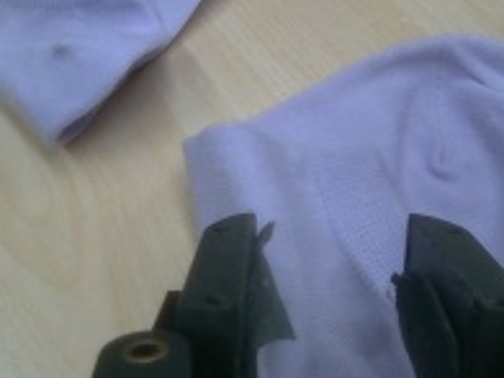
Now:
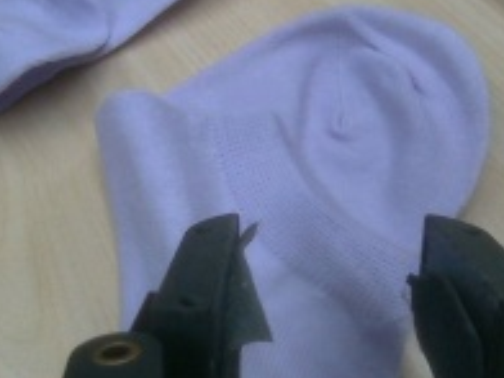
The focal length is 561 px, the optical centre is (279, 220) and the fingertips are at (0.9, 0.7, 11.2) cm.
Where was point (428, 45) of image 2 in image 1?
out of view
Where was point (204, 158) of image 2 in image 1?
[305, 196]
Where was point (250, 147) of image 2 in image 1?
[352, 186]
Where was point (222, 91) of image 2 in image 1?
[315, 120]
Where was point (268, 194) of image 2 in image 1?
[375, 238]
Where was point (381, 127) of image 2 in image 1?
[488, 167]
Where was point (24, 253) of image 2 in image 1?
[104, 287]
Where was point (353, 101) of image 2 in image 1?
[455, 137]
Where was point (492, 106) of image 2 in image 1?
out of view
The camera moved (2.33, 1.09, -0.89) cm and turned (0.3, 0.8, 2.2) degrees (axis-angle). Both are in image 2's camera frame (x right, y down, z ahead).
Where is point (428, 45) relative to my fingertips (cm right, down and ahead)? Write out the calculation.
Match in image 1: out of view, so can't triangulate
Estimated depth ~ 15.8 cm
Right of the camera = (x - centre x) * depth / focal length = (428 - 279) * 15.8 / 561 = 4.2 cm
Down from the camera = (y - centre y) * depth / focal length = (45 - 220) * 15.8 / 561 = -4.9 cm
From the fingertips = (right, down, depth) - fingertips = (4.2, -4.9, 15.8) - (0.9, 0.7, 11.2) = (3.3, -5.6, 4.6) cm
Between the fingers? no
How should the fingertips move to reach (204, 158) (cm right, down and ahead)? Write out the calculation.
Match in image 1: (305, 196)
Lens distortion: small
Without the rotation = (305, 196) rotated by (-0.3, -0.8, -2.2) degrees = (296, 198)
Parallax in x = 296 - 204 = 92 px
Pixels from centre = 296 - 279 = 17 px
Depth = (focal length * move right - pixels from centre * move ahead) / parallax = (561 * 2.33 - 17 * (-0.89)) / 92 = (1307.13 - (-15.13)) / 92 = 1322.26 / 92 = 14.4 cm
Right of the camera = (x - centre x) * depth / focal length = (204 - 279) * 14.4 / 561 = -1.9 cm
Down from the camera = (y - centre y) * depth / focal length = (158 - 220) * 14.4 / 561 = -1.6 cm
From the fingertips = (right, down, depth) - fingertips = (-1.9, -1.6, 14.4) - (0.9, 0.7, 11.2) = (-2.8, -2.3, 3.2) cm
Between the fingers? no
